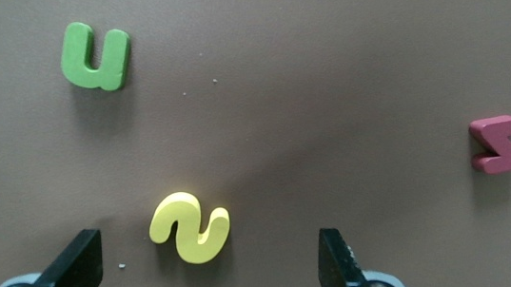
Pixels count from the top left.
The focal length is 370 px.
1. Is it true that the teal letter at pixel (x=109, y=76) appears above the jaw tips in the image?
yes
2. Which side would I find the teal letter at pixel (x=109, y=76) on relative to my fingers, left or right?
left
